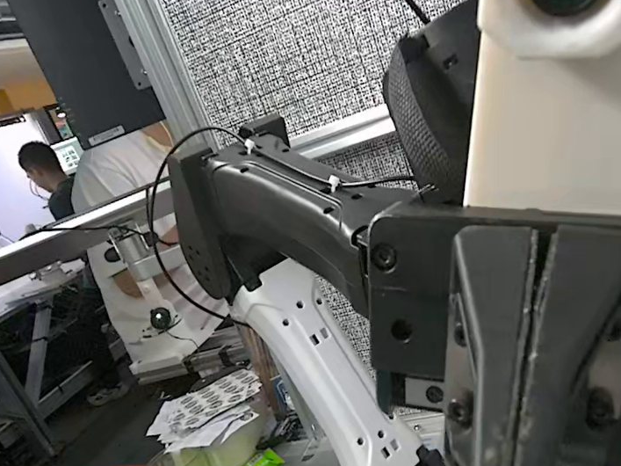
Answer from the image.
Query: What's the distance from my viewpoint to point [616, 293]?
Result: about 12.3 cm
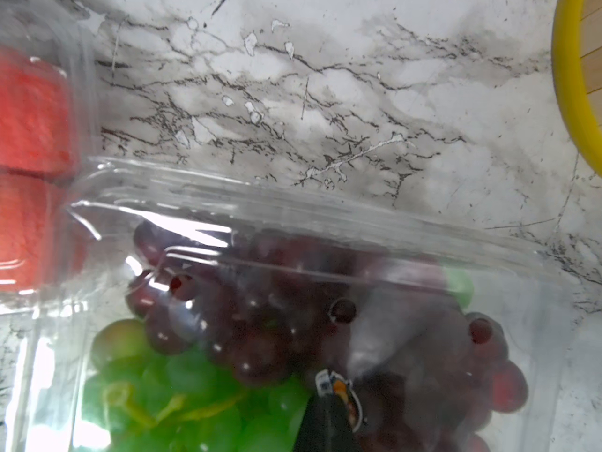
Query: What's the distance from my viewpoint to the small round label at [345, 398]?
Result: about 9.0 cm
